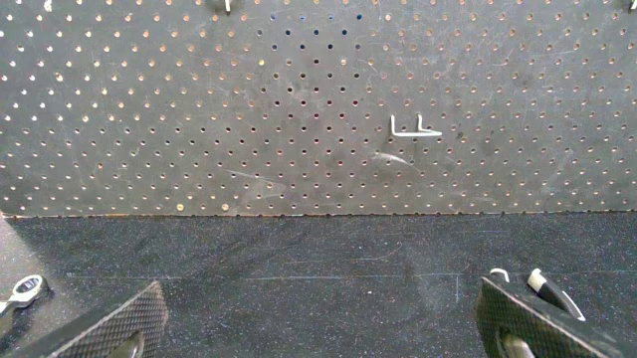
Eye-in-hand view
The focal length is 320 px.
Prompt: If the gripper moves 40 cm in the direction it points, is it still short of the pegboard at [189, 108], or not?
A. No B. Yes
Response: A

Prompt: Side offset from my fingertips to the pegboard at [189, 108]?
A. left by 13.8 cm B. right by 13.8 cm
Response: A

